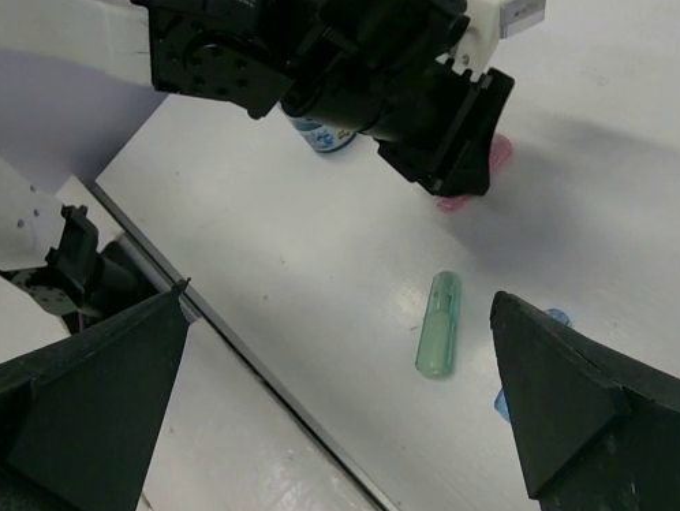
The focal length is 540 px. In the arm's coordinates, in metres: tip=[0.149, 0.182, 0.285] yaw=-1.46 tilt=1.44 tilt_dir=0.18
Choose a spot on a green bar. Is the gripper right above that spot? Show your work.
Green bar: pixel (434, 361)
Spot straight below the gripper: (536, 454)
Gap right in the image ≈ -0.062 m
Gap up in the image ≈ 0.069 m
Image right, in the arm's axes = (cos(yaw), sin(yaw)) = (cos(-1.46), sin(-1.46)) = (0.111, -0.994)
Image up, in the arm's axes = (-sin(yaw), cos(yaw)) = (0.994, 0.111)
Move = gap right × image right + gap up × image up = -0.062 × (0.111, -0.994) + 0.069 × (0.994, 0.111) = (0.062, 0.069) m
Goal = tip + move = (0.149, 0.182) + (0.062, 0.069) = (0.211, 0.251) m
Length of the move = √(0.062² + 0.069²) = 0.093 m
Lined up (within 0.02 m)? 0.093 ≥ 0.02, so no
